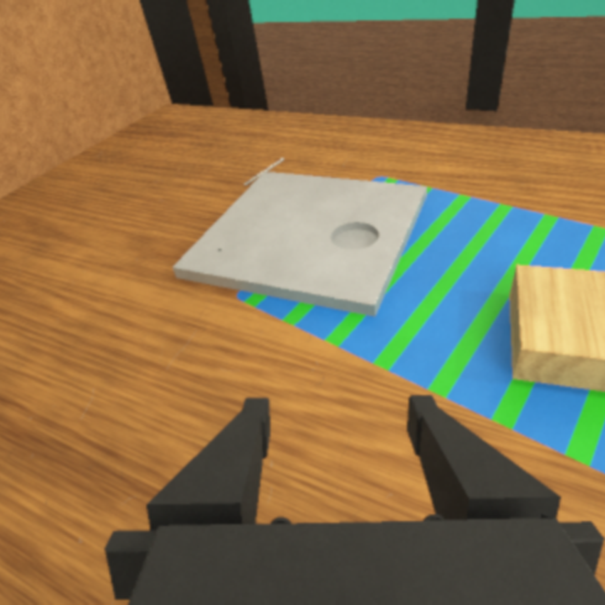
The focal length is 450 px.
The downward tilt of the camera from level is 42°.
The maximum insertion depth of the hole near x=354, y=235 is 9 mm.
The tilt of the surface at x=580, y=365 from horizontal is 89°.
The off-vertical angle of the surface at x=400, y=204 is 90°.
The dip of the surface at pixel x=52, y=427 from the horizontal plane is 0°.
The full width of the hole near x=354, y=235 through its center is 48 mm.
